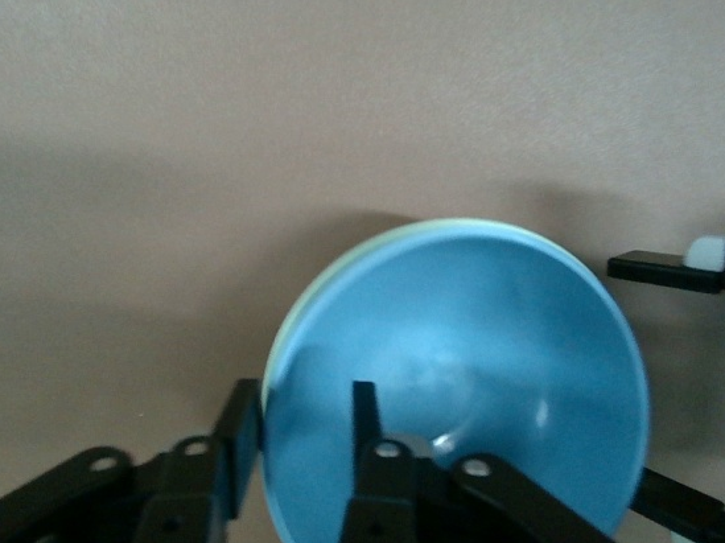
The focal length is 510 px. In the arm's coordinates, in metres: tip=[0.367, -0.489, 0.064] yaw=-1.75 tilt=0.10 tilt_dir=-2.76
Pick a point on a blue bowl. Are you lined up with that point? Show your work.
Blue bowl: pixel (495, 348)
Going straight down, the gripper lands at: (305, 404)
Offset right in the image ≈ 0.075 m
Offset up in the image ≈ 0.010 m
Image right, in the arm's axes = (cos(yaw), sin(yaw)) = (cos(-1.75), sin(-1.75)) = (-0.178, -0.984)
Image up, in the arm's axes = (-sin(yaw), cos(yaw)) = (0.984, -0.178)
Move = offset right × image right + offset up × image up = 0.075 × (-0.178, -0.984) + 0.010 × (0.984, -0.178) = (-0.004, -0.076) m
New position = tip + move = (0.367, -0.489) + (-0.004, -0.076) = (0.363, -0.565) m
Length of the move = √((-0.004)² + (-0.076)²) = 0.076 m
Lined up (within 0.02 m)? 0.076 ≥ 0.02, so no
